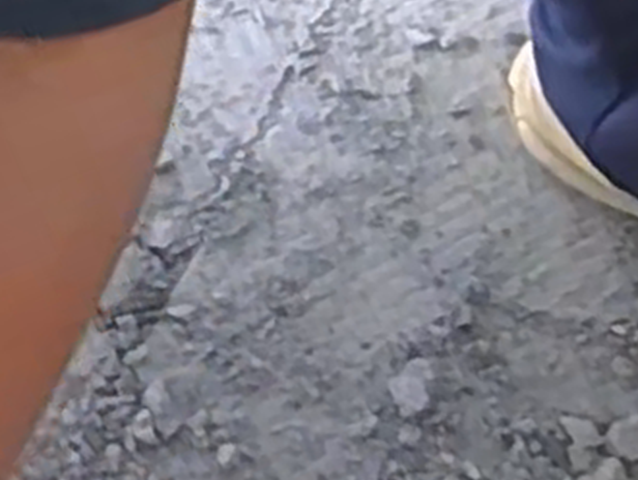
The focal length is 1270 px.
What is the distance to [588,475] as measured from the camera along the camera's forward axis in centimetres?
60.5

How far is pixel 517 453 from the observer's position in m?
0.615

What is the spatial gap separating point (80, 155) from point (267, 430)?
0.361 metres

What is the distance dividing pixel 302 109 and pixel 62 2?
43.5cm

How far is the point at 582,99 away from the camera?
0.525m

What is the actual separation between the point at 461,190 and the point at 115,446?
0.223 meters

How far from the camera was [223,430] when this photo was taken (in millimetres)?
625

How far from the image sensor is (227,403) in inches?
24.86

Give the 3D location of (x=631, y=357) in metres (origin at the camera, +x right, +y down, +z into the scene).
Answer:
(0.158, 0.059, 0.634)

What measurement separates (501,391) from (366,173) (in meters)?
0.140

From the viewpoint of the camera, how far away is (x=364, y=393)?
631 millimetres

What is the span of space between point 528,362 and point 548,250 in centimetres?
6.3

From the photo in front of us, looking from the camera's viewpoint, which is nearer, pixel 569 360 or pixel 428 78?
pixel 569 360

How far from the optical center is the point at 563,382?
0.631 m

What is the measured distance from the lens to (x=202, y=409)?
2.066 ft

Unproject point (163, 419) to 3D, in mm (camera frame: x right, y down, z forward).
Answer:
(-77, 88, 627)

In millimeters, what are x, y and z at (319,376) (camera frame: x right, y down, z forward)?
(1, 68, 635)

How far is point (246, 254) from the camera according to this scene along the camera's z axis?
0.664m

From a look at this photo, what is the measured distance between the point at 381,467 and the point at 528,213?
157mm
